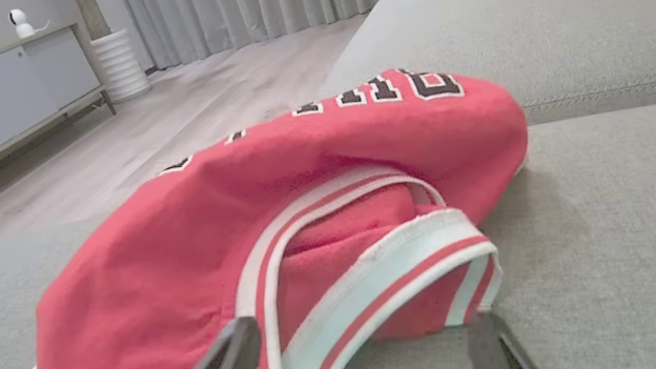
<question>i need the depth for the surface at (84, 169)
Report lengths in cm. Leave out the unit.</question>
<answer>219.0</answer>
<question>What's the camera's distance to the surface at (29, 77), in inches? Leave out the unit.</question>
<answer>100.1</answer>
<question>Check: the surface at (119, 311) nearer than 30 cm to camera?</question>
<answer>yes</answer>
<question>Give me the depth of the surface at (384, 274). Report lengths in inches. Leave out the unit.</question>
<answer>7.0</answer>
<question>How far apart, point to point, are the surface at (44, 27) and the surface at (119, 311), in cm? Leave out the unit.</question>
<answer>304.8</answer>
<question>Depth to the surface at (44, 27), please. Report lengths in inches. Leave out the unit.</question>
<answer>110.4</answer>
